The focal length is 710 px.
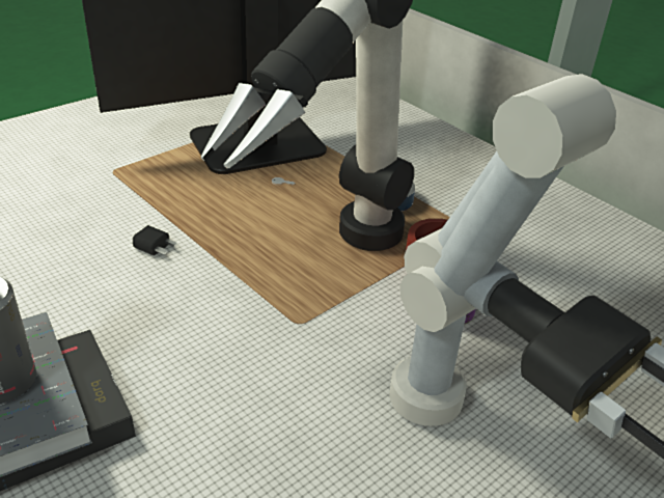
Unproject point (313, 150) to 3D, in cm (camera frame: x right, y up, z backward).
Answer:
(-3.3, 17.6, -127.4)

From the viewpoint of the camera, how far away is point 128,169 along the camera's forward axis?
121.1cm

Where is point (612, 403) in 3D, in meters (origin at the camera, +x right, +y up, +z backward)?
(0.228, -0.125, -0.576)

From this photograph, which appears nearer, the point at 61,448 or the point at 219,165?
the point at 61,448

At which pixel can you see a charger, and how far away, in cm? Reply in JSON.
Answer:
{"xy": [151, 241], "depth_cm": 101.4}

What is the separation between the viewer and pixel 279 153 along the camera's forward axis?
1.262 m

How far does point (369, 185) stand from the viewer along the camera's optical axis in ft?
3.279

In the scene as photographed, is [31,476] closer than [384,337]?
Yes

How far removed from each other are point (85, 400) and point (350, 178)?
0.468m

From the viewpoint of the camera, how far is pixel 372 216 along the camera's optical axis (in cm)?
104.2

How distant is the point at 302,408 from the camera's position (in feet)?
2.670

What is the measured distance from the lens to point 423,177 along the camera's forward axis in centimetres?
124.0

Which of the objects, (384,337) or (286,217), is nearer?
(384,337)

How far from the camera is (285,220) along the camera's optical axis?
3.649ft

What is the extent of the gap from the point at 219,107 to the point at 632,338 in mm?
1017

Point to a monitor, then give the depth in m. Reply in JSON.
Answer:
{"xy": [199, 63], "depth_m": 1.165}

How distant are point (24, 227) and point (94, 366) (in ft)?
1.197

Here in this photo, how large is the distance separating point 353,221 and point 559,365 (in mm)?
507

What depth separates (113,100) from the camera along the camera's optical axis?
1.138m
